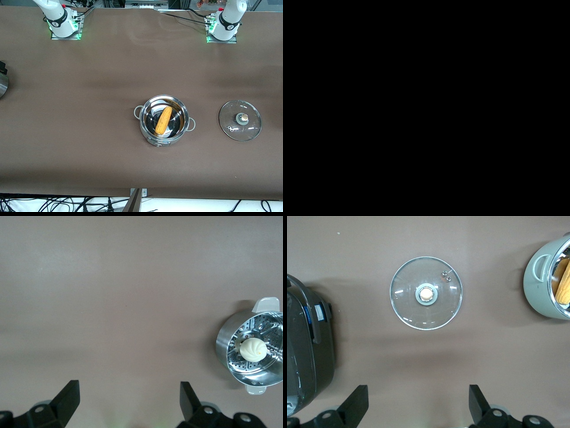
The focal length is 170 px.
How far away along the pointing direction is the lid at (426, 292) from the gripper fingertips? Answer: 37.4 cm.
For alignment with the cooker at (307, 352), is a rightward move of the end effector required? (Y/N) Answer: N.
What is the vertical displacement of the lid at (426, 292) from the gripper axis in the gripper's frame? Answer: 12.5 cm up.
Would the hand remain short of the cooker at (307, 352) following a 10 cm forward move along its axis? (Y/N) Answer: Y.
